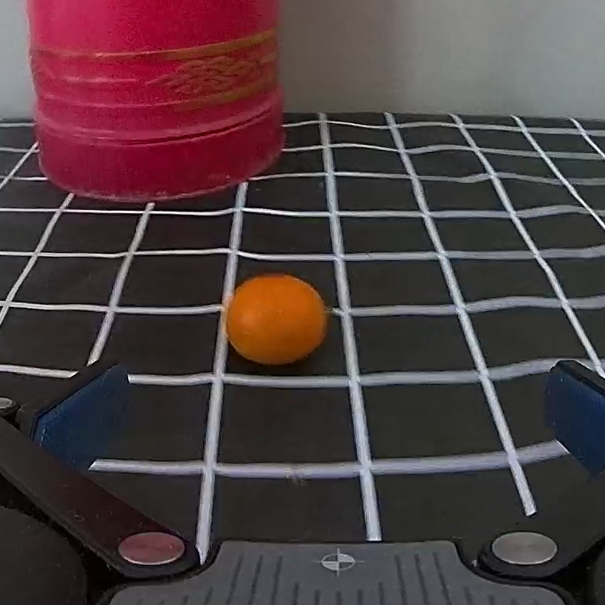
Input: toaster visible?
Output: no
